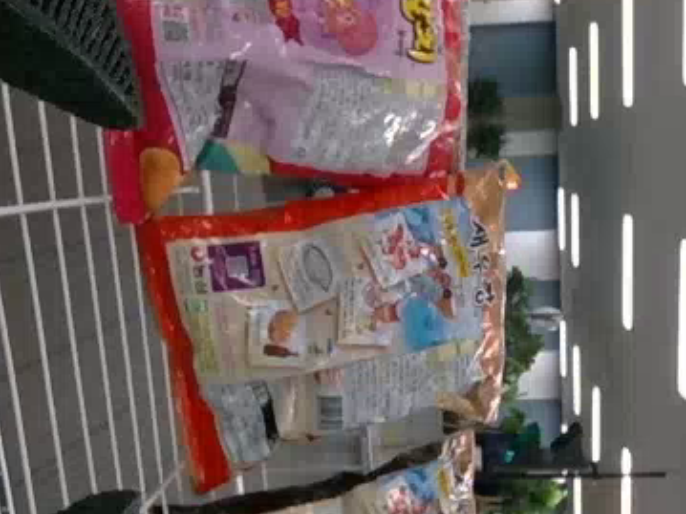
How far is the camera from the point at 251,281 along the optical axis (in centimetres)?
42.5

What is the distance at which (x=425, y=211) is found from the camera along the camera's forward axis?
44.0cm

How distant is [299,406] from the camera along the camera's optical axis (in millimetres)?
444

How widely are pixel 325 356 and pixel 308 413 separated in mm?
46

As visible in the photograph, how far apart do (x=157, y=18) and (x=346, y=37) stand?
3.69 inches

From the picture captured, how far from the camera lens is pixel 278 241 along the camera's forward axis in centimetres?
43.1

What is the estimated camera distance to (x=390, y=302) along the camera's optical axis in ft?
1.410

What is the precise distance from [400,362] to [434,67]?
173mm

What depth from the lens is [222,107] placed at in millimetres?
391

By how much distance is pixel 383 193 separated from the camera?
1.454 feet

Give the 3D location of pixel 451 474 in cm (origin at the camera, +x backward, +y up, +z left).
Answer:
(-47.6, -14.2, -7.1)

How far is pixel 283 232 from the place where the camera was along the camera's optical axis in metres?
0.436

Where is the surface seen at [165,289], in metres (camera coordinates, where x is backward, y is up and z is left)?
(-0.419, -0.018, 0.095)

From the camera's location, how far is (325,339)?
42.3 centimetres

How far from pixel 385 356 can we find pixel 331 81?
0.508 feet

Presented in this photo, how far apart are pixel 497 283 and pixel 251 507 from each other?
20.0 cm

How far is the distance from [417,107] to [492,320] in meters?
0.136

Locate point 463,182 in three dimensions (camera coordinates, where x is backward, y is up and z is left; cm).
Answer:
(-45.0, 4.4, -7.3)
